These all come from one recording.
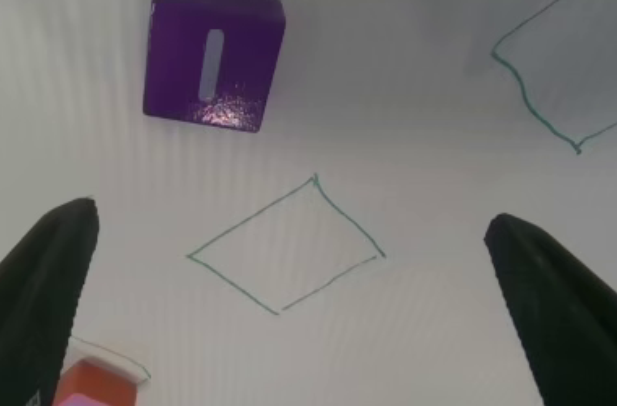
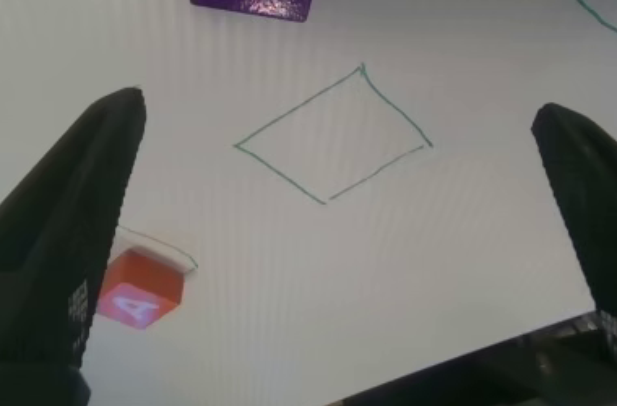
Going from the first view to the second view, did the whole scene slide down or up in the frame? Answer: up
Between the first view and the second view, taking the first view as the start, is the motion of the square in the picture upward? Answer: yes
